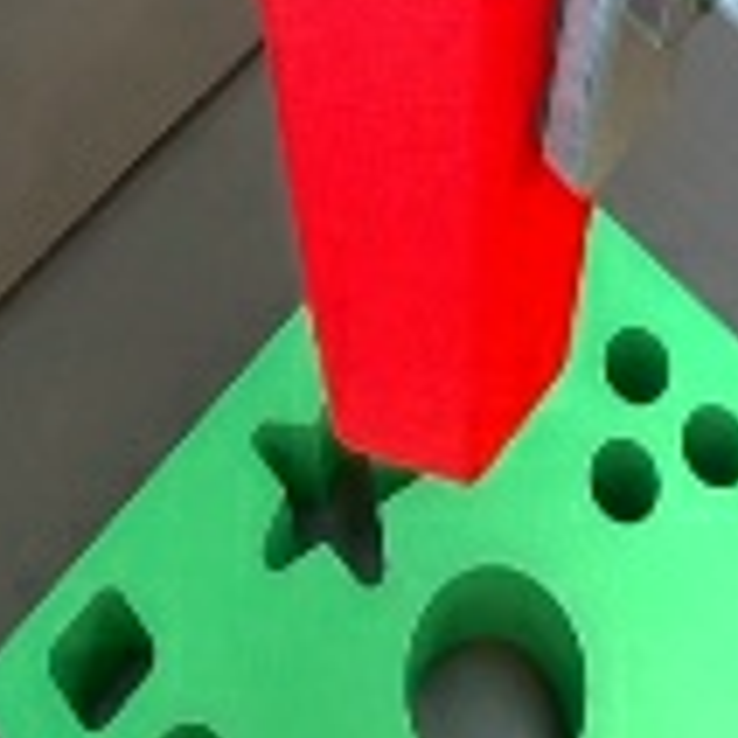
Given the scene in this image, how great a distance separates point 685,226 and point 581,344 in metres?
0.103

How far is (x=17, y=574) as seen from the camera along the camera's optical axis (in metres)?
0.397

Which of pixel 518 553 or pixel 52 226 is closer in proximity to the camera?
pixel 518 553

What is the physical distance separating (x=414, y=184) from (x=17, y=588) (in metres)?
0.304

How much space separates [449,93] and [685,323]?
26.4 cm

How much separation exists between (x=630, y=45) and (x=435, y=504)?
236 mm

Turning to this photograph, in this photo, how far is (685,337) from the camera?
1.182 ft

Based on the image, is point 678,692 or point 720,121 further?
point 720,121

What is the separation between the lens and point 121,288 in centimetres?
43.9

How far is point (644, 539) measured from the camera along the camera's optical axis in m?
0.336

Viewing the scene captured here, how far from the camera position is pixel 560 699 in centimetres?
36.3

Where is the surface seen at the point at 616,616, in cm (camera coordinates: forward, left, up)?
(32.8, -7.3, -5.4)

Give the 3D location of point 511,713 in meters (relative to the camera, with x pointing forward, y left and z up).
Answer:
(0.366, -0.047, -0.083)

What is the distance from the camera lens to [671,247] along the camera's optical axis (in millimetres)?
434

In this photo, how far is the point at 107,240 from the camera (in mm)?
448

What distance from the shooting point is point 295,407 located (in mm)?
357

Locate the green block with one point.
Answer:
[567,727]

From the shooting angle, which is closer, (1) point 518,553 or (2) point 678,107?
(1) point 518,553
